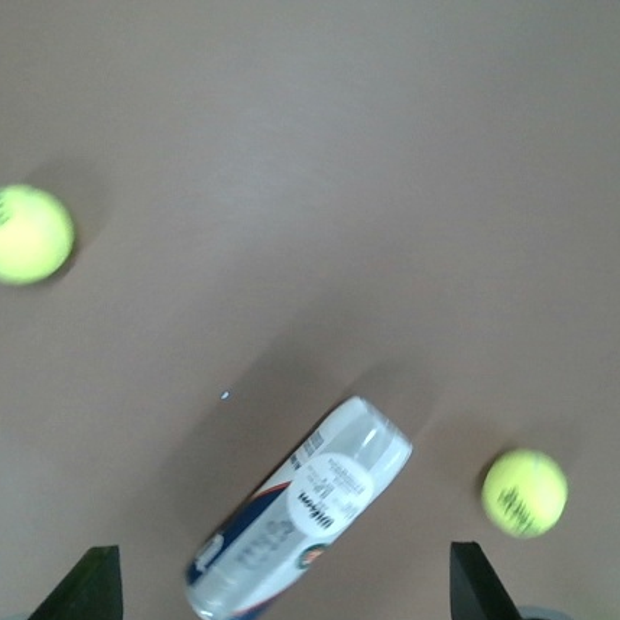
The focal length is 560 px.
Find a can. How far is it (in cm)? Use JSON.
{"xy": [259, 552], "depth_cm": 44.1}
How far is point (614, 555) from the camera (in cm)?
55.4
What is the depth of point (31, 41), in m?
0.416
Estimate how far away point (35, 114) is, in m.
0.426
